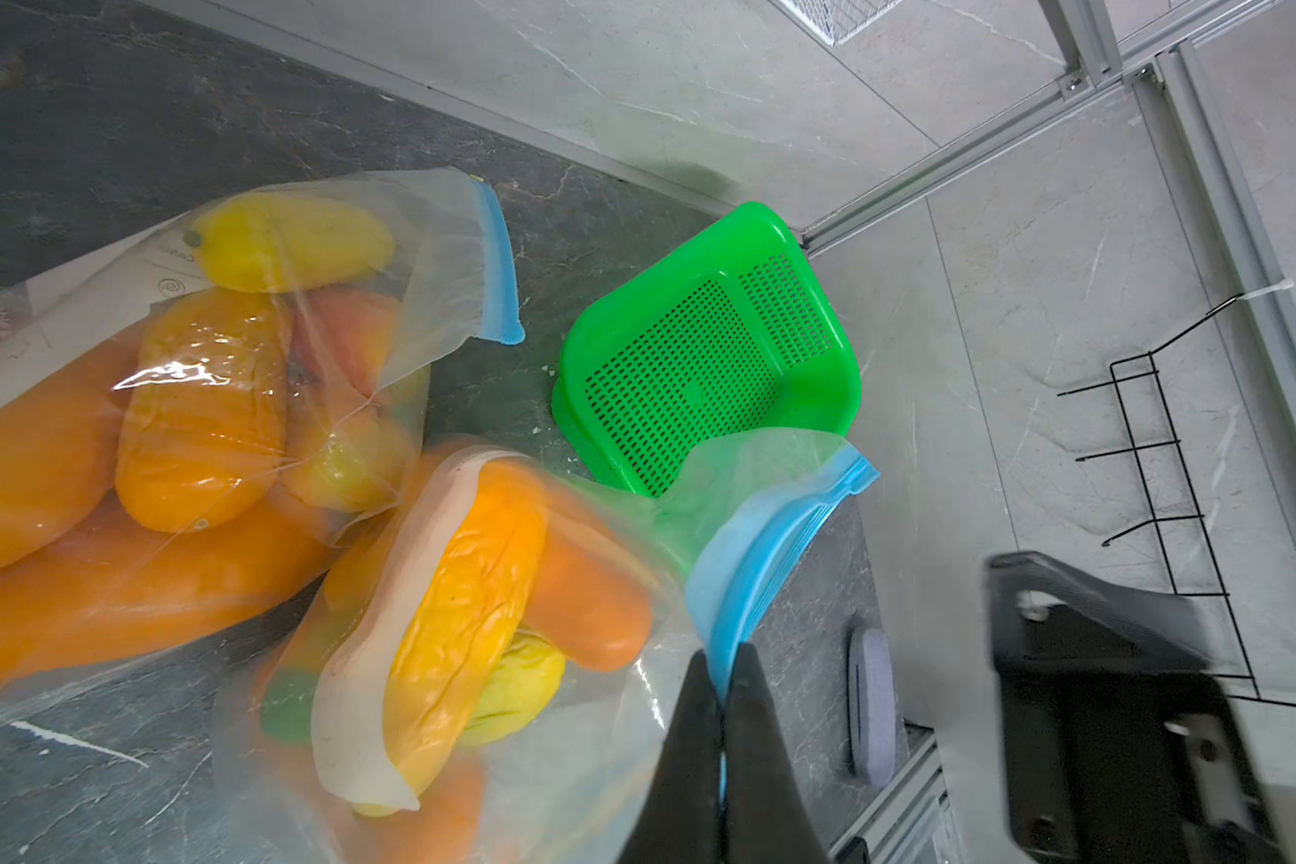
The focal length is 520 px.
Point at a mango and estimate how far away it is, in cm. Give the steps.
Position in the image: (460, 613)
Endpoints: (418, 607), (506, 648)
Span in the image = √((506 − 418)² + (648 − 607)²) = 97 px
True span ≈ 3.6 cm
Depth = focal length × true span / span in the image = 520 × 3.6 / 97 = 19.3 cm
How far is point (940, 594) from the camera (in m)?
0.753
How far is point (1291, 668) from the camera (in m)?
0.506
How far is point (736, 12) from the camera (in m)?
0.453
